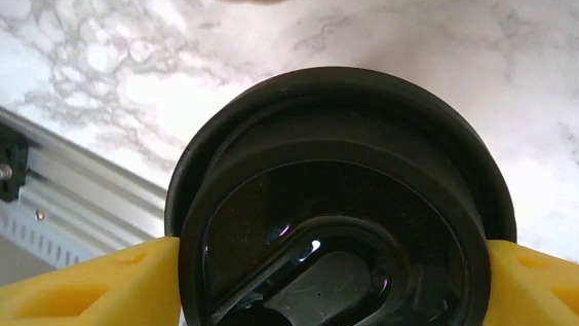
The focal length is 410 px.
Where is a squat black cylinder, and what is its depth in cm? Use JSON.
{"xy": [336, 204], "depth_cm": 8.5}
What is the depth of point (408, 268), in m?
0.09
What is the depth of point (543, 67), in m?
0.22
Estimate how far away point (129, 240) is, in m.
0.35
